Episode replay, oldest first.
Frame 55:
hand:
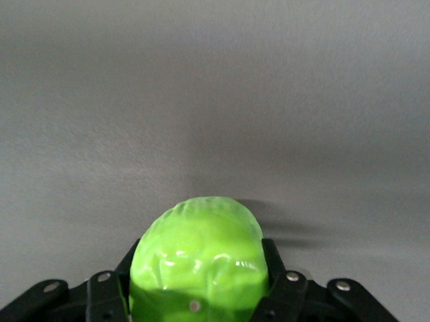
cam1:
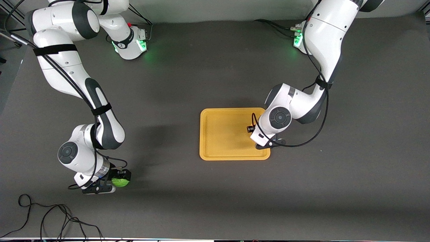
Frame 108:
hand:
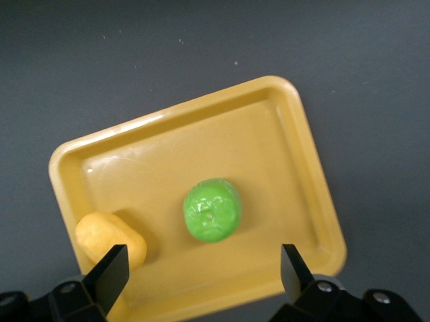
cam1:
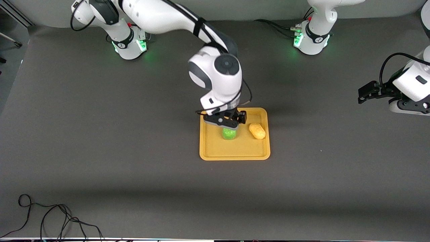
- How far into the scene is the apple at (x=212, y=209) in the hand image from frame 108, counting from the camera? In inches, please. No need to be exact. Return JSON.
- {"result_in": 11}
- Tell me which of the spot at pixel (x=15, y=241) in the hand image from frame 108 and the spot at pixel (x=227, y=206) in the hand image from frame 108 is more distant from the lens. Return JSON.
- {"result": "spot at pixel (x=15, y=241) in the hand image from frame 108"}
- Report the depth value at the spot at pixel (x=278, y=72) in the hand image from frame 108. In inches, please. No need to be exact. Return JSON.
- {"result_in": 14}
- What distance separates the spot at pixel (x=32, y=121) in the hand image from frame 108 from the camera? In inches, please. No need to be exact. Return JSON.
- {"result_in": 14}
